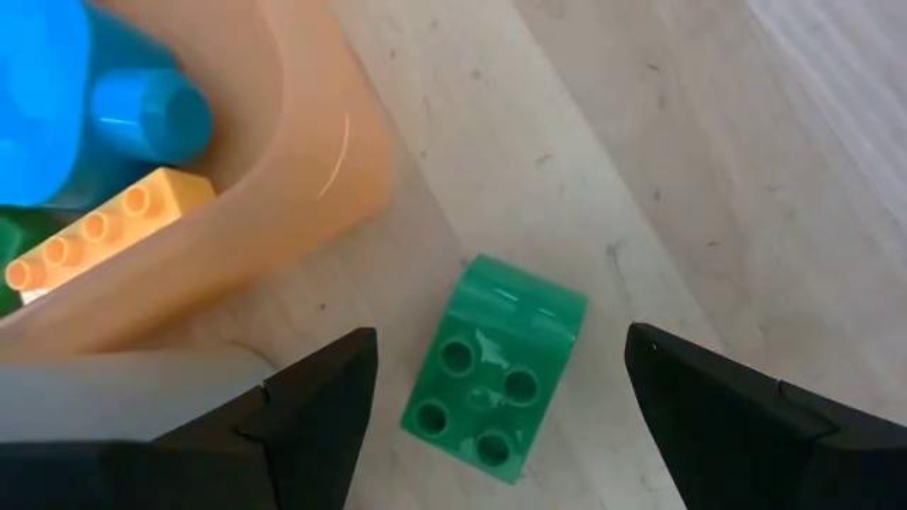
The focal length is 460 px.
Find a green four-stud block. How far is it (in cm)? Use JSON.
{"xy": [493, 370], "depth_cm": 10.2}
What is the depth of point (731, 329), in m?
0.110
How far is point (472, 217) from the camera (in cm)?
12.2
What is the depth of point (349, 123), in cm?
12.8
